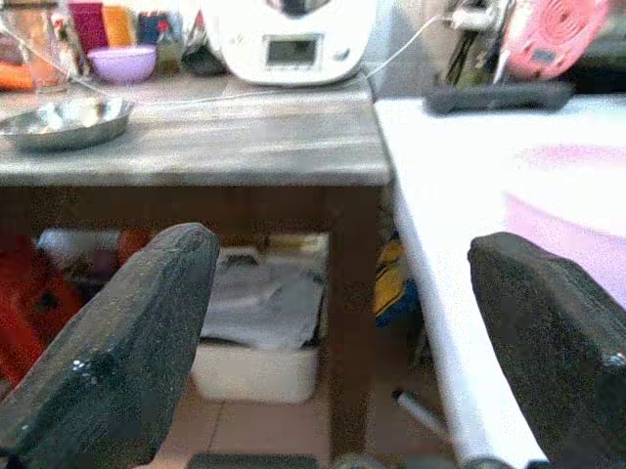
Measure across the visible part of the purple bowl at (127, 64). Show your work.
Real size ~ 12.2 cm
Edges: (94, 67), (154, 63)
Size in pixels = sqrt((154 - 94)**2 + (67 - 63)**2) = 60 px
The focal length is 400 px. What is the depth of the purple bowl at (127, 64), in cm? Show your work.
Distance from the camera = focal length * real size / size in pixels = 400 * 12.2 / 60 = 81.3 cm
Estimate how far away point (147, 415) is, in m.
0.066
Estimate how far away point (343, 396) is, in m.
0.607
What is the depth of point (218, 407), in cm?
96.0
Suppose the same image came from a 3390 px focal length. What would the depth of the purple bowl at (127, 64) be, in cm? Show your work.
Distance from the camera = focal length * real size / size in pixels = 3390 * 12.2 / 60 = 689.3 cm
